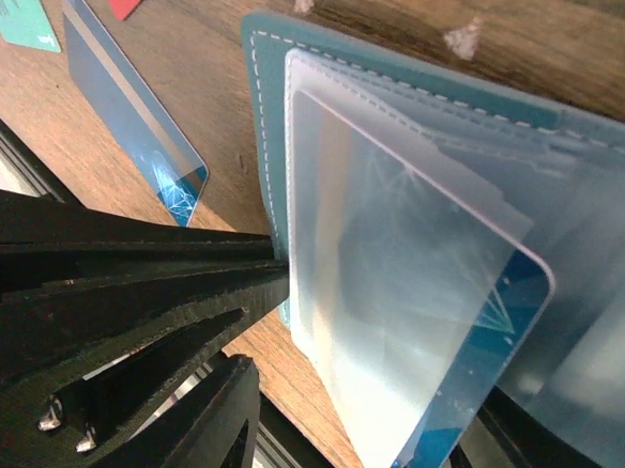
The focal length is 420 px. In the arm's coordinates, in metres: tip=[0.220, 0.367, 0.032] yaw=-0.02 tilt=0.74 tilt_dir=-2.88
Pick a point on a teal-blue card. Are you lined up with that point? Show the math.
Teal-blue card: pixel (25, 25)
Where the gripper would land if lowered vertically: (360, 366)
Gap right in the image ≈ -0.210 m
Gap up in the image ≈ 0.048 m
Image right, in the arm's axes = (cos(yaw), sin(yaw)) = (cos(-0.02), sin(-0.02)) = (1.000, -0.020)
Image up, in the arm's axes = (-sin(yaw), cos(yaw)) = (0.020, 1.000)
Move = gap right × image right + gap up × image up = -0.210 × (1.000, -0.020) + 0.048 × (0.020, 1.000) = (-0.209, 0.052) m
Target = tip + move = (0.220, 0.367) + (-0.209, 0.052) = (0.011, 0.419) m
Distance to move = √((-0.209)² + 0.052²) = 0.215 m
Lined up (within 0.02 m)? 0.215 ≥ 0.02, so no
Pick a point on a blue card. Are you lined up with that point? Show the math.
Blue card: pixel (161, 151)
Where the gripper would land if lowered vertically: (360, 366)
Gap right in the image ≈ -0.107 m
Gap up in the image ≈ 0.016 m
Image right, in the arm's axes = (cos(yaw), sin(yaw)) = (cos(-0.02), sin(-0.02)) = (1.000, -0.020)
Image up, in the arm's axes = (-sin(yaw), cos(yaw)) = (0.020, 1.000)
Move = gap right × image right + gap up × image up = -0.107 × (1.000, -0.020) + 0.016 × (0.020, 1.000) = (-0.107, 0.018) m
Target = tip + move = (0.220, 0.367) + (-0.107, 0.018) = (0.113, 0.385) m
Distance to move = √((-0.107)² + 0.018²) = 0.109 m
Lined up (within 0.02 m)? 0.109 ≥ 0.02, so no
